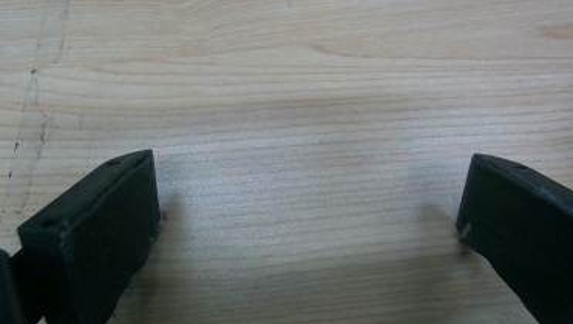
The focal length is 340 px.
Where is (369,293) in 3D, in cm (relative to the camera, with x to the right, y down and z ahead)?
(2.9, 4.7, 12.0)

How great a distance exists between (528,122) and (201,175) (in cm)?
13.8

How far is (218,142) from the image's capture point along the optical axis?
0.14 metres

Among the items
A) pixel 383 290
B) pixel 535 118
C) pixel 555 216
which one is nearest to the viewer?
pixel 555 216

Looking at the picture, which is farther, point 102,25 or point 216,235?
point 102,25

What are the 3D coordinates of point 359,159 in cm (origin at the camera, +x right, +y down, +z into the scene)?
(2.9, -0.1, 13.5)

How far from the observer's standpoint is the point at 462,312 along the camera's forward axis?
11.9 cm

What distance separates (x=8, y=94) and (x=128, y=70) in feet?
0.17

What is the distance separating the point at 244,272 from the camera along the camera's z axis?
0.397 ft

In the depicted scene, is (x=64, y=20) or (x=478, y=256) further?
(x=64, y=20)

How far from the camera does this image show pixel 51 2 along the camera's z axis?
0.16 m

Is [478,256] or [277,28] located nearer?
[478,256]

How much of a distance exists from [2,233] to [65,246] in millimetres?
93

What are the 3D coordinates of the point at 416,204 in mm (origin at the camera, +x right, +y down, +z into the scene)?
(50, 16, 130)

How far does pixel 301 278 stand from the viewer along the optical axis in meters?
0.12

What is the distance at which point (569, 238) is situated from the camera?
67 millimetres

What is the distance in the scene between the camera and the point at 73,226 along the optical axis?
6.1 cm

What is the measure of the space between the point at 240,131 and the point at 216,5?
68 mm

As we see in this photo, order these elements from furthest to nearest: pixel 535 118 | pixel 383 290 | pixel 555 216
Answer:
pixel 535 118
pixel 383 290
pixel 555 216

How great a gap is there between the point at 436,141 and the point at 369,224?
46mm

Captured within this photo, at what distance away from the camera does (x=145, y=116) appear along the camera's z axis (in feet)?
0.46

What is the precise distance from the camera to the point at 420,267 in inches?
4.84

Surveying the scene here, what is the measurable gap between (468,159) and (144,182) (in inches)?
4.79
